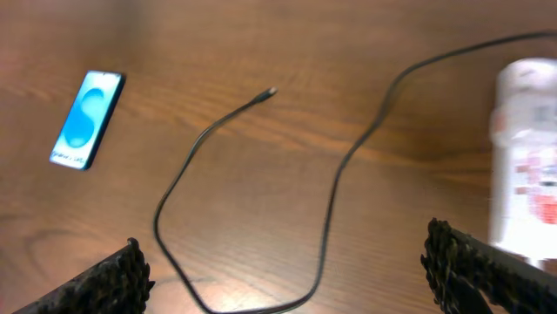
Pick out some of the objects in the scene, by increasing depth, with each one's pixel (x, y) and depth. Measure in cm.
white plastic container: [524, 121], 26.2 cm
smartphone: [77, 146], 42.2 cm

